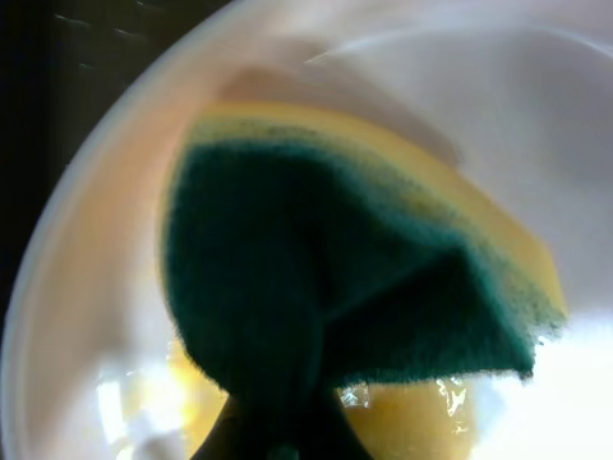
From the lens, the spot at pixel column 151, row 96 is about 88 mm away.
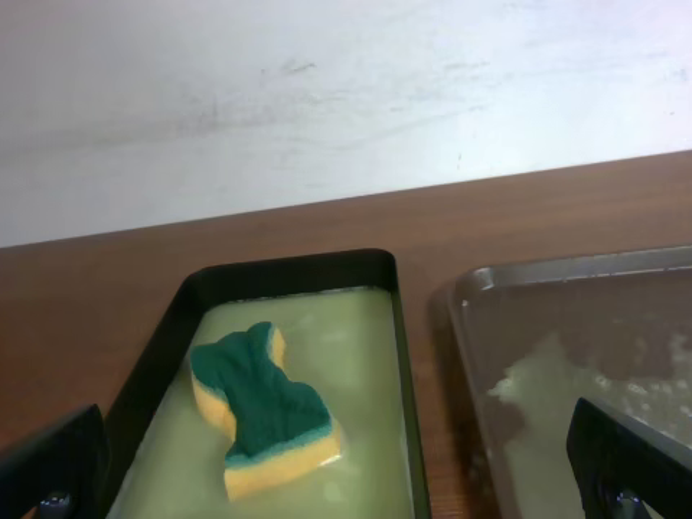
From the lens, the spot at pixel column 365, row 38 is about 523 mm away.
